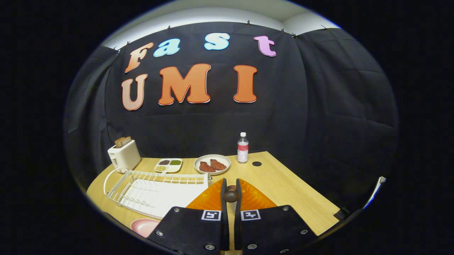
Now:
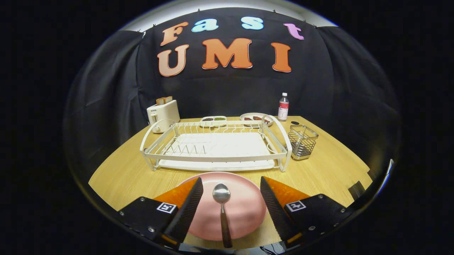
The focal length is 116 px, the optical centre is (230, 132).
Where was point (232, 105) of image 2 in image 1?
[190, 143]
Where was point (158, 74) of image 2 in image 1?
[122, 106]
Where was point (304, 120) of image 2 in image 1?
[270, 157]
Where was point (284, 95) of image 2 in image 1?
[242, 135]
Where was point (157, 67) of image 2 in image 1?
[121, 98]
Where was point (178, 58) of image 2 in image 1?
[138, 90]
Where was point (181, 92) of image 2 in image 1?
[142, 129]
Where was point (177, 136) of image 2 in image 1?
[132, 182]
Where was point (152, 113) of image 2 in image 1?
[111, 156]
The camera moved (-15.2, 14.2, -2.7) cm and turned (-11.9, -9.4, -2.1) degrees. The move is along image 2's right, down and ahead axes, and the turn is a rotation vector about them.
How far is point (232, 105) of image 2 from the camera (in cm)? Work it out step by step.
Match in image 1: (190, 143)
Lens distortion: too large to triangulate
Depth by eye: about 78.3 cm
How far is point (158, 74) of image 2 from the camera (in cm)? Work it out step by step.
Match in image 1: (122, 106)
Lens distortion: too large to triangulate
Depth by eye: about 66.1 cm
